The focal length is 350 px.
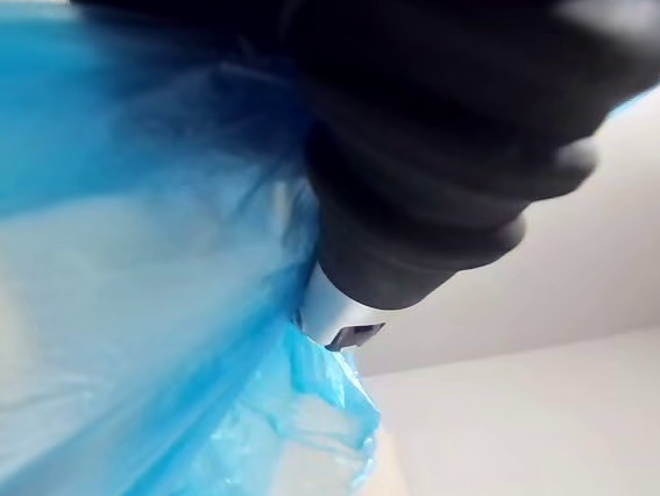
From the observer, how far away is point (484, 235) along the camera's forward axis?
10.5cm

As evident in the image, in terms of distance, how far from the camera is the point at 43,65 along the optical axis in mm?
83

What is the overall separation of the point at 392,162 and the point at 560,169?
0.041 meters

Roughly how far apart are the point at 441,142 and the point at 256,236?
70mm

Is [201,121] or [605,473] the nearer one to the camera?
[201,121]

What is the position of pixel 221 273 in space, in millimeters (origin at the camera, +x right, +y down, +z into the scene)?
(-37, 9, 120)

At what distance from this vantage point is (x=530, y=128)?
75 millimetres

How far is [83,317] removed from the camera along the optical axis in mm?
111

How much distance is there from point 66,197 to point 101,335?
0.052 m

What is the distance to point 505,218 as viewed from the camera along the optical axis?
8.8 cm

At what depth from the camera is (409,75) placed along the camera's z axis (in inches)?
2.90

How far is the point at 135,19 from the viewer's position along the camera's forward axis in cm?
8.9

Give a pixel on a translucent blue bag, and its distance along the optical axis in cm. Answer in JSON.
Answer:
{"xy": [119, 254], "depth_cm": 10.2}

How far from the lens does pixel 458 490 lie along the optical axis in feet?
3.288

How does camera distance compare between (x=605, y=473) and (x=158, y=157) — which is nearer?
(x=158, y=157)

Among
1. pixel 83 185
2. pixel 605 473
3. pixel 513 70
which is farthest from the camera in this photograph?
pixel 605 473

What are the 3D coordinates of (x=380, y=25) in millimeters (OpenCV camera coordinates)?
(10, -44, 70)
